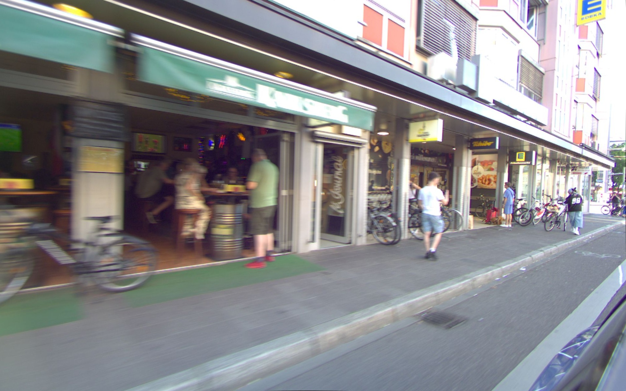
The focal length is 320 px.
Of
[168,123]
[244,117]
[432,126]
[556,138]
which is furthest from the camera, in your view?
[556,138]

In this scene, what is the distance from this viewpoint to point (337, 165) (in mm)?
7667

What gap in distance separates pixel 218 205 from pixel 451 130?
779cm

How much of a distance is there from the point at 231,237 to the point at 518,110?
32.0 ft

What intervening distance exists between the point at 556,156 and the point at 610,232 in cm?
565

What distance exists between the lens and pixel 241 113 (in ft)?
17.4

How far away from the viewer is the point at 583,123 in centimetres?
1921

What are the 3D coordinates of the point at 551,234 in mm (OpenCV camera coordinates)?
(8055, 1356, 10726)

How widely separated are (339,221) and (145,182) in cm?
439

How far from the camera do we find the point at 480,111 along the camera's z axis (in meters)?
8.40

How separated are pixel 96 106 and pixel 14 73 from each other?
2.60ft

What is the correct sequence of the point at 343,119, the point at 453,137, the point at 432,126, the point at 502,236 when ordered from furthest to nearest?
the point at 453,137
the point at 502,236
the point at 432,126
the point at 343,119

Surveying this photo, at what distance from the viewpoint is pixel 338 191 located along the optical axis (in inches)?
295

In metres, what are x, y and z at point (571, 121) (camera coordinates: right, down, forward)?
(13.24, -3.40, 16.31)

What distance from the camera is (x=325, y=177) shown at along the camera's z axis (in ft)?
26.2

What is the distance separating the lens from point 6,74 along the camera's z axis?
3.50 meters

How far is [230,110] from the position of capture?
17.0 feet

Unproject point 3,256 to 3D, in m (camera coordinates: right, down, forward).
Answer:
(-2.90, 0.60, 3.07)

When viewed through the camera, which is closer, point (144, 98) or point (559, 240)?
point (144, 98)

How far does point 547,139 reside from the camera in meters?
12.7

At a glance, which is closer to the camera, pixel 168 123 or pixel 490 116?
pixel 490 116

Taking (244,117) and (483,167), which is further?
(483,167)

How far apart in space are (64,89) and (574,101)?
76.8 ft
